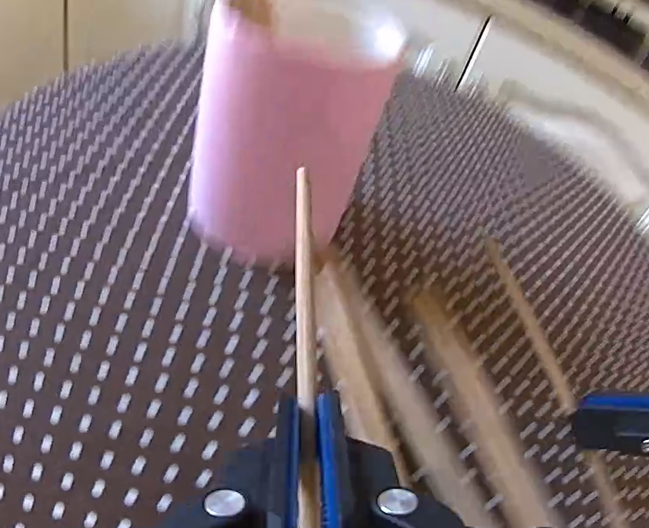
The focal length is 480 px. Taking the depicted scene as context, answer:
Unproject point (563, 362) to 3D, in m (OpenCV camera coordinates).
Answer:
(0.137, 0.055, 0.247)

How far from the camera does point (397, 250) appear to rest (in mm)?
268

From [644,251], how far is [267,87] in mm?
371

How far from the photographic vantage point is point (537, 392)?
0.228m

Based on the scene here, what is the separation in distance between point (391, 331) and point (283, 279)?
58mm

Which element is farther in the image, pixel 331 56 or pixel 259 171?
pixel 259 171

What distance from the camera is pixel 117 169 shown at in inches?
9.95

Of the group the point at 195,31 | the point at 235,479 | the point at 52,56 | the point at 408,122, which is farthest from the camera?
the point at 52,56

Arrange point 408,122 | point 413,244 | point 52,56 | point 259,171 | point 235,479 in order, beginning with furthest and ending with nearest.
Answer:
1. point 52,56
2. point 408,122
3. point 413,244
4. point 259,171
5. point 235,479

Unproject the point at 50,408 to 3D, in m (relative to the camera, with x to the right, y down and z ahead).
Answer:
(-0.105, 0.055, 0.158)

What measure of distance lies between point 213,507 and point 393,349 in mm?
157

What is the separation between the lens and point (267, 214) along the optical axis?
210 millimetres

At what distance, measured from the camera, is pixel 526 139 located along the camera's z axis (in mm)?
429

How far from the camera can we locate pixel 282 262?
0.770 ft

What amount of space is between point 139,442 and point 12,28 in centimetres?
93.3

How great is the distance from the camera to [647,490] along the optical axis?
0.203 m

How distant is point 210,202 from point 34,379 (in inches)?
4.35

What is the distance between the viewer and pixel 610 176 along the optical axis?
1.934 ft

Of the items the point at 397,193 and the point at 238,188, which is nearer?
the point at 238,188

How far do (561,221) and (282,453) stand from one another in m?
0.329

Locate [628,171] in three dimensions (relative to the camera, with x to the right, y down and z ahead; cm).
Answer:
(42.6, -13.2, 56.9)

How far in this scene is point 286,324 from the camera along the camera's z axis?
0.706 feet

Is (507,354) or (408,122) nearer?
(507,354)
